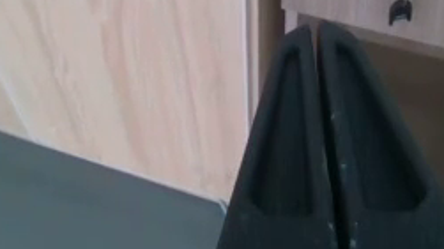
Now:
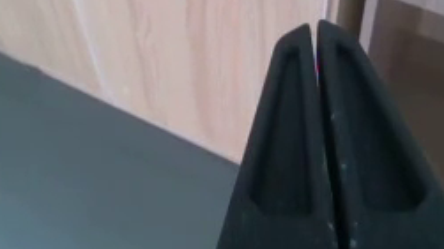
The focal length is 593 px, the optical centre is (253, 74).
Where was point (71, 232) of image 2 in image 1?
out of view
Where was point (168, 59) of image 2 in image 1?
[92, 95]
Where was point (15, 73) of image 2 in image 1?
out of view
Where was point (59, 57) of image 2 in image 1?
out of view
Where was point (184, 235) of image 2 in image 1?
out of view
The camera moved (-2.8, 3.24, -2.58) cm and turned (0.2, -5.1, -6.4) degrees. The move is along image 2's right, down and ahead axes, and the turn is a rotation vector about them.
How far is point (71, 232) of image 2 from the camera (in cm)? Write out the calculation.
Same point in image 1: out of view, so can't triangulate
Depth by eye ≈ 94.3 cm
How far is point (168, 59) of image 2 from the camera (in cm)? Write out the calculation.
Same point in image 1: (92, 95)
Lens distortion: small
Corrected for the turn = (92, 95) rotated by (-0.2, 5.1, 6.4) degrees = (146, 82)
Parallax in y = 82 − 59 = 23 px
Pixels from centre = 82 − 74 = 8 px
Depth = (focal length × move down − pixels from centre × move ahead) ÷ parallax = (593 × 3.24 − 8 × (-2.58)) ÷ 23 = (1921.32 − (-20.64)) ÷ 23 = 1941.96 ÷ 23 = 84.4 cm
